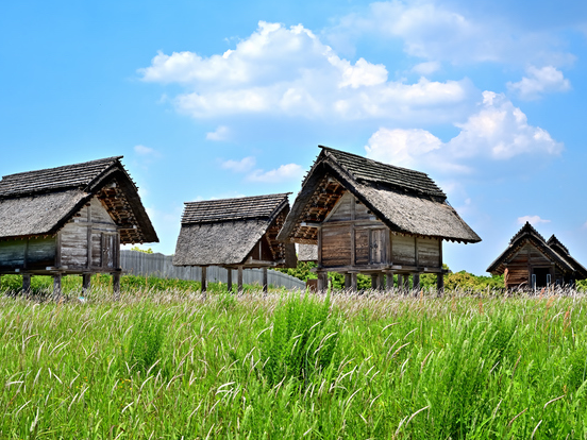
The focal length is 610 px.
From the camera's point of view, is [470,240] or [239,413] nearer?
[239,413]

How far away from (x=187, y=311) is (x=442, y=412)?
21.1 feet

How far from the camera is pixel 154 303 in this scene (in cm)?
1195

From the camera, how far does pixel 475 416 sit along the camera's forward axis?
153 inches

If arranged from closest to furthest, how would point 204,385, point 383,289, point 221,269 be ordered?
point 204,385
point 383,289
point 221,269

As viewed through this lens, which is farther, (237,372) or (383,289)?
(383,289)

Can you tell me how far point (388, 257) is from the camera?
20684 mm

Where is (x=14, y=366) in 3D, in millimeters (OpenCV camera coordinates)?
(-2654, 1391, 5762)

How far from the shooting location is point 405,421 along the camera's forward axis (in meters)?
3.92

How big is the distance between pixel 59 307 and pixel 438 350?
669 cm

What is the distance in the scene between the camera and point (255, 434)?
373 cm

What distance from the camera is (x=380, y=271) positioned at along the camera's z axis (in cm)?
2151

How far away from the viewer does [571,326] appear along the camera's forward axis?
25.0 ft

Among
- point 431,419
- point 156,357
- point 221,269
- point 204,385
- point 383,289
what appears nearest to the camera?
point 431,419

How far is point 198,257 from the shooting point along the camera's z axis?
98.5 feet

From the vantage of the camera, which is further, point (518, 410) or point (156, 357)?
point (156, 357)

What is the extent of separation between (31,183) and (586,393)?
24290 millimetres

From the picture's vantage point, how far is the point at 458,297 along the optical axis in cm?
1223

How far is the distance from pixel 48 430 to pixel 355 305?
6402 mm

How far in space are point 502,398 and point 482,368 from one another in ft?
1.40

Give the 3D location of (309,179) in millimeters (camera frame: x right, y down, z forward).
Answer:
(582, -1451, 21774)

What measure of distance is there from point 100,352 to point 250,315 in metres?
3.56

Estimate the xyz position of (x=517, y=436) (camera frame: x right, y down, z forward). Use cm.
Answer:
(142, 137, 393)
